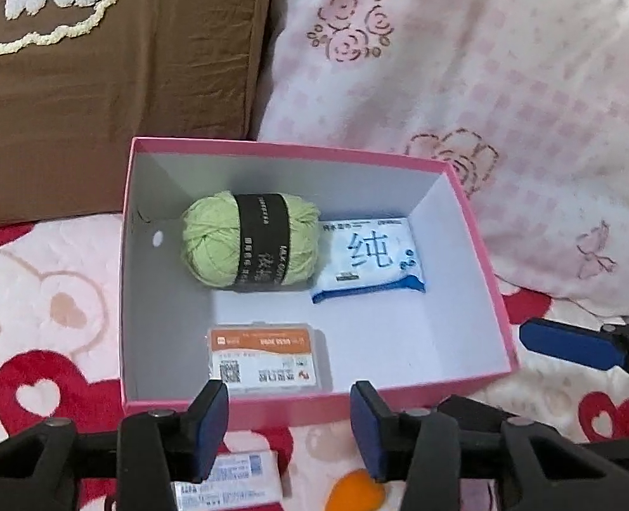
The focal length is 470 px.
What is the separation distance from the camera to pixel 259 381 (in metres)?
0.34

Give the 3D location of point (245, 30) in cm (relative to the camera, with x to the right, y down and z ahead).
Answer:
(-5.4, -18.4, 35.4)

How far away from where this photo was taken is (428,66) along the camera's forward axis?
37.7 centimetres

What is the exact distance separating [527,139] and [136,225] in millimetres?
374

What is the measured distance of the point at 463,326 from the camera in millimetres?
396

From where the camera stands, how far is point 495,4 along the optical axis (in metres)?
0.34

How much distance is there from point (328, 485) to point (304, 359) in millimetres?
105

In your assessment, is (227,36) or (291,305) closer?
(227,36)

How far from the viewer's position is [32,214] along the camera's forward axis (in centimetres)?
36.4

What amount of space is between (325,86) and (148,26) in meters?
0.15

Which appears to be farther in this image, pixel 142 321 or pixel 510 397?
pixel 510 397

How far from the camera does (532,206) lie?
45.8cm

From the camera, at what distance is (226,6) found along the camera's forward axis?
13.01 inches

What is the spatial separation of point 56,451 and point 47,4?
35.3cm

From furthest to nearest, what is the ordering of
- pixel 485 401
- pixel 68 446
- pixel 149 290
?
1. pixel 485 401
2. pixel 149 290
3. pixel 68 446

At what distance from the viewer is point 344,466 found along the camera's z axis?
1.171 ft

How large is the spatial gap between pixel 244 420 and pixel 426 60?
31.9 centimetres

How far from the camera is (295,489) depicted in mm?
336

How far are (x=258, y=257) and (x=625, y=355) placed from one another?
268 mm

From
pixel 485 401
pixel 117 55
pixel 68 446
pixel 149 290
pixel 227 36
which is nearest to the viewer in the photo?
pixel 68 446

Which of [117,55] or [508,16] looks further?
[508,16]

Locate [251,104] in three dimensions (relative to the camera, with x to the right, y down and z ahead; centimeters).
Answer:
(-5.5, -13.6, 40.8)

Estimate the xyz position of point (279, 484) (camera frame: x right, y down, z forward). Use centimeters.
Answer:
(-2.4, 16.7, 31.9)
